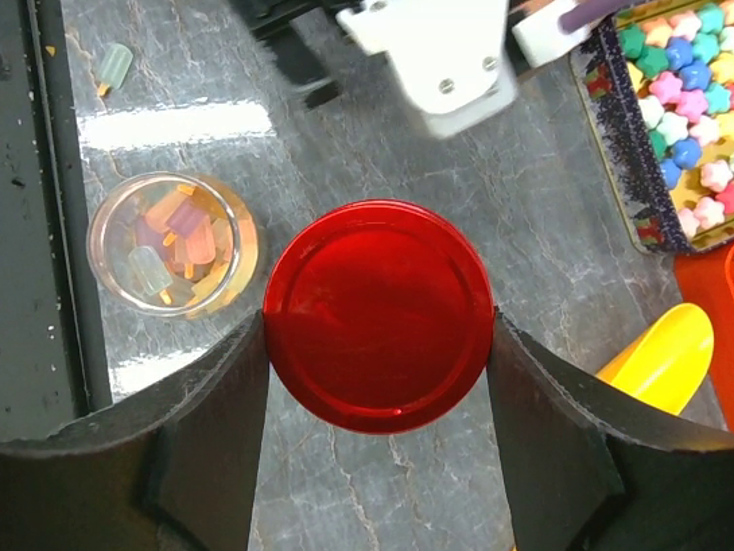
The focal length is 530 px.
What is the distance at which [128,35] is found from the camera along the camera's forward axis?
341 mm

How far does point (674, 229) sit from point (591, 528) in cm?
31.8

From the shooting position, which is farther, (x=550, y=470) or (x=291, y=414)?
(x=291, y=414)

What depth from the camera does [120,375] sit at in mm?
347

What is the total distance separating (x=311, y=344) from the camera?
0.148m

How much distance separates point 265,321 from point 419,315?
1.68 inches

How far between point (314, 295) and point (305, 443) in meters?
0.244

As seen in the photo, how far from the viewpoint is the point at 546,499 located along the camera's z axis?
0.320 feet

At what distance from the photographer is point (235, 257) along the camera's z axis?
23.7 centimetres

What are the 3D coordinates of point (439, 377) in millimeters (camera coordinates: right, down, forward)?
(20, 28, 147)

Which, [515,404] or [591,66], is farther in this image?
[591,66]

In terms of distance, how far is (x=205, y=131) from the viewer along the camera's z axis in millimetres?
349

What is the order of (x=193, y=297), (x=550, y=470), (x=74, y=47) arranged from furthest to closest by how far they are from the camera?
(x=74, y=47)
(x=193, y=297)
(x=550, y=470)

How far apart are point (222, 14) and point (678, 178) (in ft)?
1.120

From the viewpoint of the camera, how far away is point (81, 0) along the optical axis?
13.26 inches

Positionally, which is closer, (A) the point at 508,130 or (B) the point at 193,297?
(B) the point at 193,297

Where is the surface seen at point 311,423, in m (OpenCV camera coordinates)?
(-0.037, 0.101, 0.364)

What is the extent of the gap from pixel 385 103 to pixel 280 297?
25.2 cm

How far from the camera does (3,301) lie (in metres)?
0.337

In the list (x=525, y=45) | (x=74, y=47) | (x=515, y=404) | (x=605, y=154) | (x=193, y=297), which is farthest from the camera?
(x=605, y=154)

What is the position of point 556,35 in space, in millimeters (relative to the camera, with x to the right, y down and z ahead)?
(72, -91, 192)

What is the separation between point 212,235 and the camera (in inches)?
11.66

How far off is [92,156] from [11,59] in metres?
0.077
